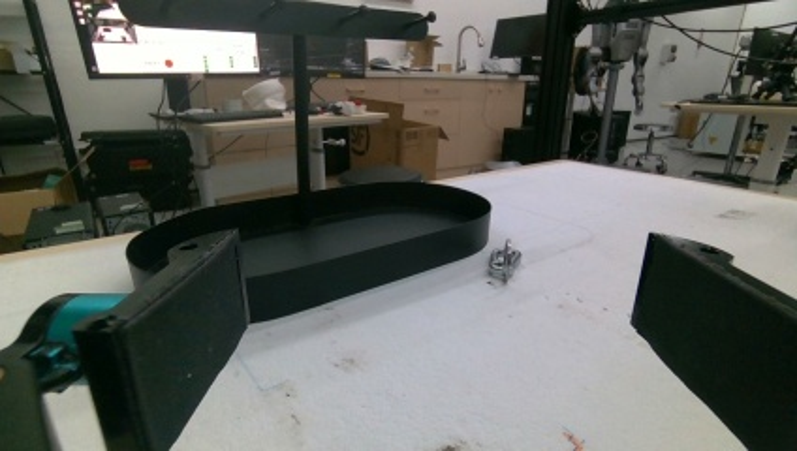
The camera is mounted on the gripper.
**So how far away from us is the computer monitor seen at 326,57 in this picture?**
Maybe 188.8 cm.

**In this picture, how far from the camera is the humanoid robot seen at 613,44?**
Roughly 304.0 cm.

